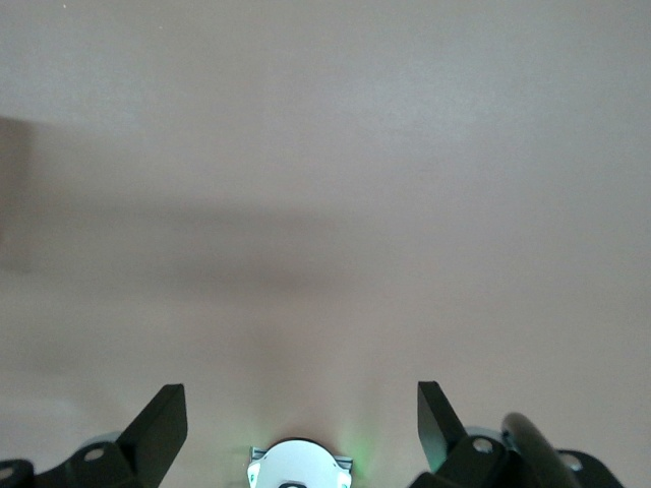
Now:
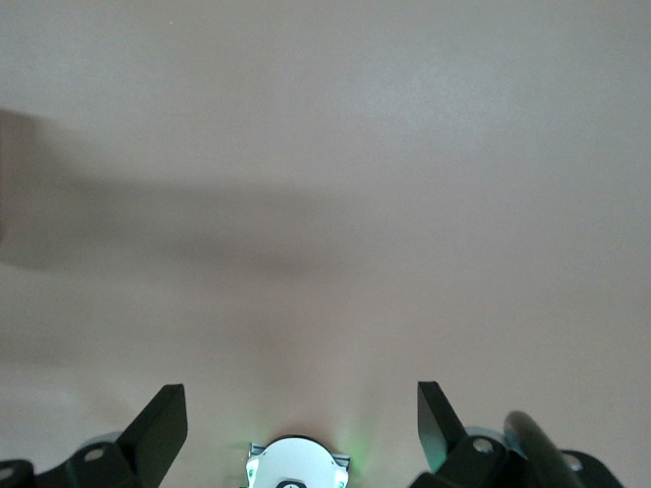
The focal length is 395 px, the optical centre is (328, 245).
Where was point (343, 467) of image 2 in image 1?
[346, 469]
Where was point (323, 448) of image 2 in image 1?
[325, 450]
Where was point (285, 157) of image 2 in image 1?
[276, 155]
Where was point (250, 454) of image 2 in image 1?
[251, 459]
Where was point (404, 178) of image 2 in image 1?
[395, 172]
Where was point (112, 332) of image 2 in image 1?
[109, 338]
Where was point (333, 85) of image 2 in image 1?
[321, 83]
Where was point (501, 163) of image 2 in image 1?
[492, 153]
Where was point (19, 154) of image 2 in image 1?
[15, 161]
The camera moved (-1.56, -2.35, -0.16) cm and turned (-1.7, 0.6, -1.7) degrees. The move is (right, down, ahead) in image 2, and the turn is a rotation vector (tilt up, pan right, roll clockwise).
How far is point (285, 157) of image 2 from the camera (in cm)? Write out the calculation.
In image 1: (276, 155)
Lens distortion: small
Without the rotation = (276, 155) rotated by (1.7, -0.6, 1.7) degrees = (274, 141)
Disparity in y = 141 - 157 = -16 px
Pixels from centre = 141 - 245 = -104 px
Depth = (focal length · move down - pixels from centre · move ahead) / disparity = (395 · (-2.35) - (-104) · (-0.16)) / (-16) = (-928.25 - 16.64) / (-16) = -944.89 / (-16) = 59.1 cm
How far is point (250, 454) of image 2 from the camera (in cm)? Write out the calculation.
In image 1: (251, 459)
Lens distortion: small
Without the rotation = (251, 459) rotated by (1.7, -0.6, 1.7) degrees = (242, 442)
Disparity in y = 442 - 454 = -12 px
Pixels from centre = 442 - 245 = 197 px
Depth = (focal length · move down - pixels from centre · move ahead) / disparity = (395 · (-2.35) - 197 · (-0.16)) / (-12) = (-928.25 - (-31.52)) / (-12) = -896.73 / (-12) = 74.7 cm
